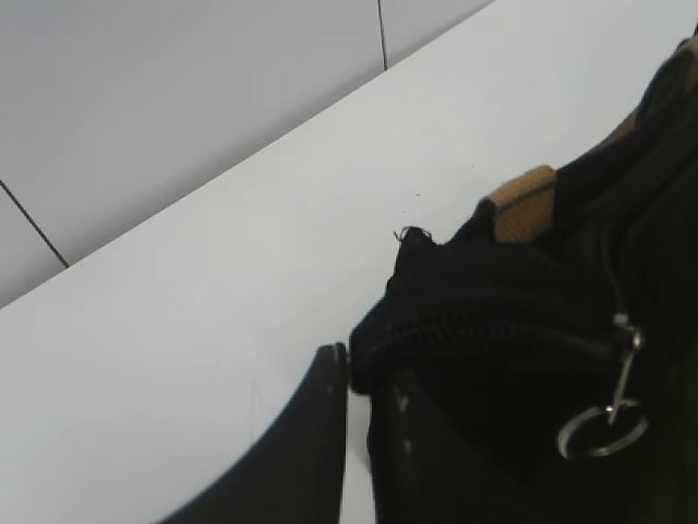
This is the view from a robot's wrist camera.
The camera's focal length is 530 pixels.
- What's the distance to the surface at (x=446, y=177) from the camera position? A rough figure will do.
- About 46 cm from the camera.
- For this image, determine the depth of the surface at (x=74, y=67). A rough figure will do.
- The depth is 42 cm.
- Between the surface at (x=148, y=477) and the surface at (x=660, y=55), which is further from where the shot was taken?
- The surface at (x=660, y=55), by depth.
- The surface at (x=13, y=153) closer than 30 cm to the lens? Answer yes or no.
- no
- Can you measure the surface at (x=74, y=67) to the surface at (x=13, y=153)? A rough figure will do.
- Estimated: 8 cm.
